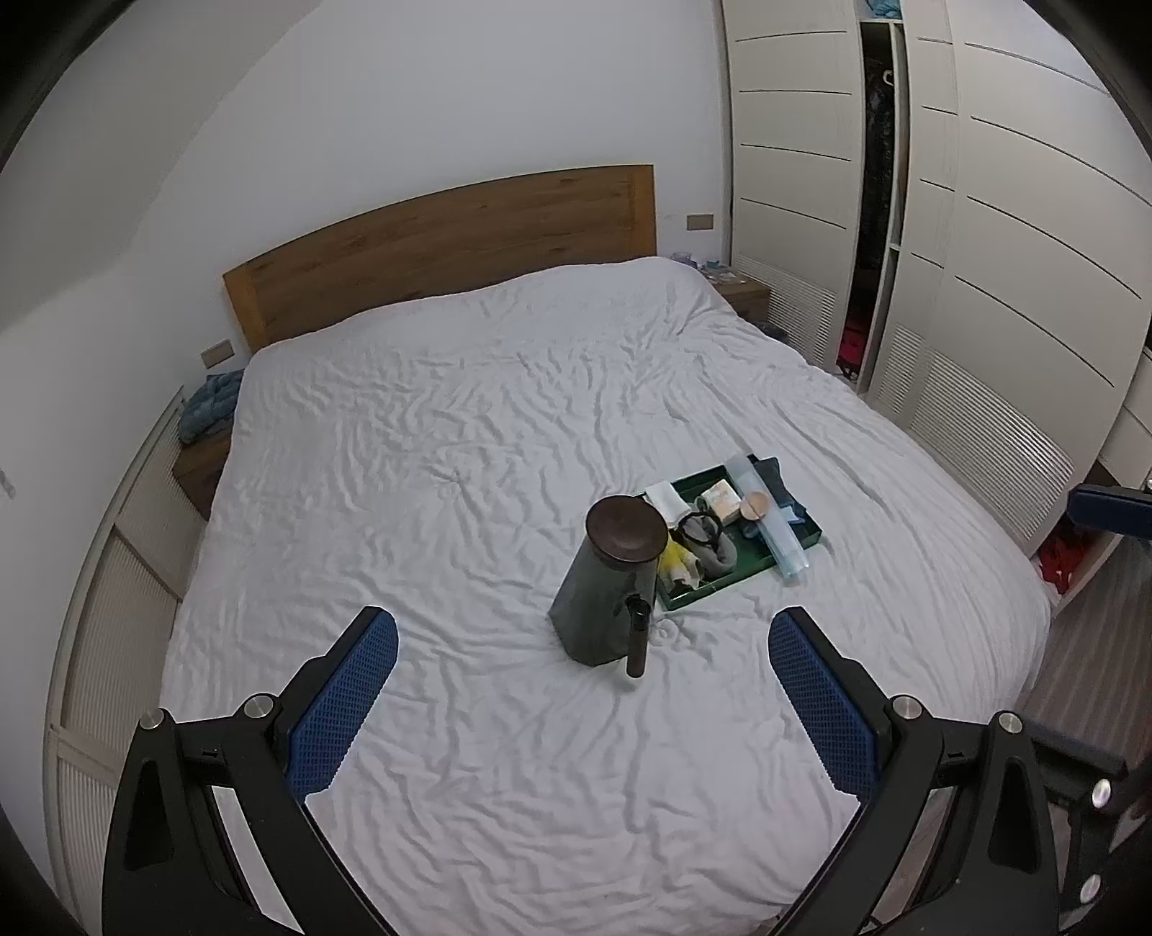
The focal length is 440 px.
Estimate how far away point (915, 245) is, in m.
1.102
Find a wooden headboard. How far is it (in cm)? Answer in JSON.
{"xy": [466, 238], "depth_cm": 160.1}
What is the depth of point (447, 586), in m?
0.784
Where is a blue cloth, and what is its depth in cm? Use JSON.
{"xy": [209, 411], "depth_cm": 145.5}
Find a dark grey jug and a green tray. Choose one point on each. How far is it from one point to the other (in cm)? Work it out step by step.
Dark grey jug: pixel (602, 605), depth ≈ 60.7 cm
Green tray: pixel (754, 557), depth ≈ 81.8 cm
Offset across the image ≈ 31.4 cm
Depth offset = 81.8 - 60.7 = 21.1 cm
Total distance = √(offset across the image² + depth offset²) = √(31.4² + 21.1²) = 37.8 cm
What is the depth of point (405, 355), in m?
1.295
